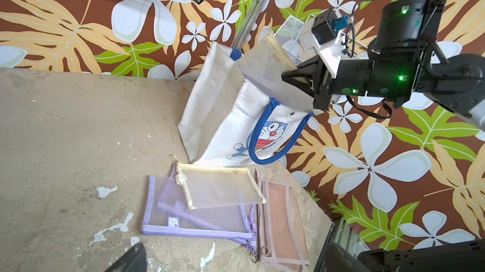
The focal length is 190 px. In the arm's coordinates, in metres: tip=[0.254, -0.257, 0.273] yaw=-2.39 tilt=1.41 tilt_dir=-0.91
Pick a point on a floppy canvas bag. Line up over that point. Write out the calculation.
Floppy canvas bag: at (222, 118)
Going straight down, the gripper lands: below the image
Offset right in the image ≈ 0.026 m
Offset up in the image ≈ 0.314 m
Image right, in the arm's axes = (cos(yaw), sin(yaw)) = (cos(-2.39), sin(-2.39)) = (-0.731, -0.683)
Image up, in the arm's axes = (-sin(yaw), cos(yaw)) = (0.683, -0.731)
Move = offset right × image right + offset up × image up = 0.026 × (-0.731, -0.683) + 0.314 × (0.683, -0.731) = (0.195, -0.247) m
Goal = tip + move = (0.254, -0.257) + (0.195, -0.247) = (0.449, -0.504) m
Distance to move = √(0.195² + (-0.247)²) = 0.315 m
Lined up already (within 0.02 m)? 0.315 ≥ 0.02, so no
